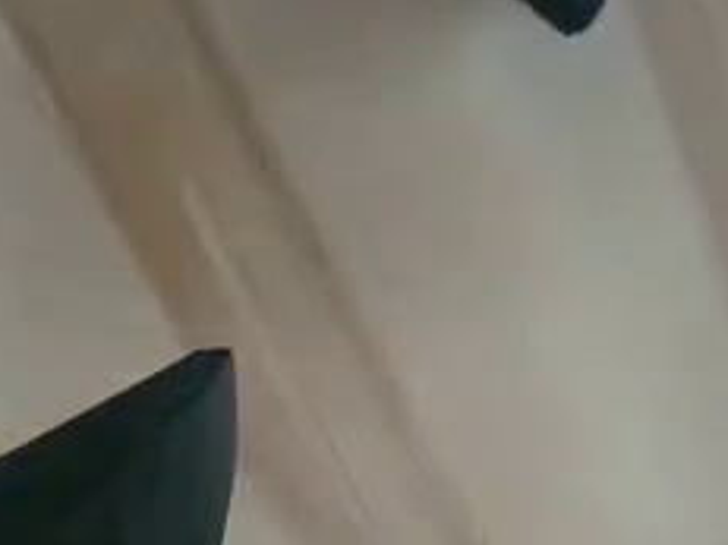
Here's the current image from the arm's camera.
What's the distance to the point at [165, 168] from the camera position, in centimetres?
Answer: Approx. 14.6 centimetres.
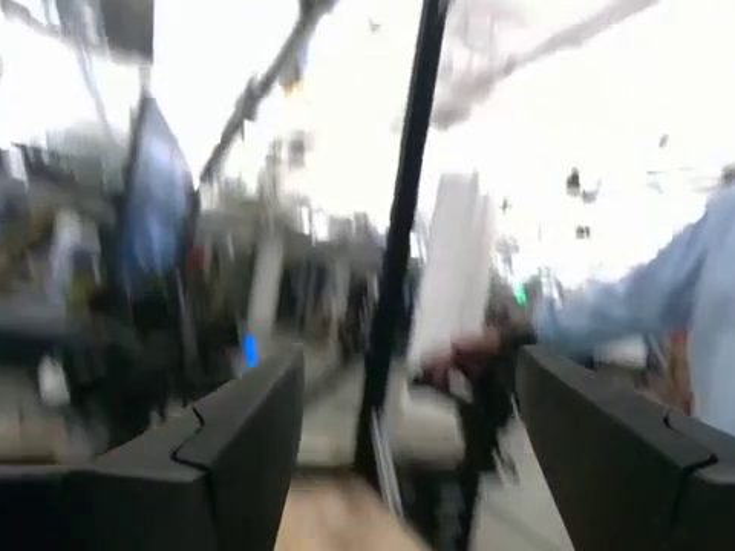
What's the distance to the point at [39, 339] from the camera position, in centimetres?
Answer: Approx. 70.3 centimetres.
